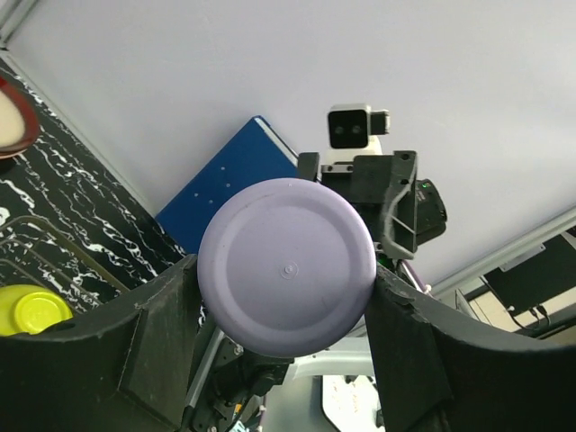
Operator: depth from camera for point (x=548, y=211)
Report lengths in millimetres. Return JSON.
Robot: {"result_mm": 753}
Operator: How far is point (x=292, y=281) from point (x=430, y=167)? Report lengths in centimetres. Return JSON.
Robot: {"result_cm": 70}
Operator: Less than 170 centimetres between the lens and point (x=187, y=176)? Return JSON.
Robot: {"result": true}
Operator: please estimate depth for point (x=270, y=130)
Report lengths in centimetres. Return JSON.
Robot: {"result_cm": 69}
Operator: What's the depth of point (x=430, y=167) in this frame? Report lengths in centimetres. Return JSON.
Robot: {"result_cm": 74}
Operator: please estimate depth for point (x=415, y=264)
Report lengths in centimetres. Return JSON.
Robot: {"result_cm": 82}
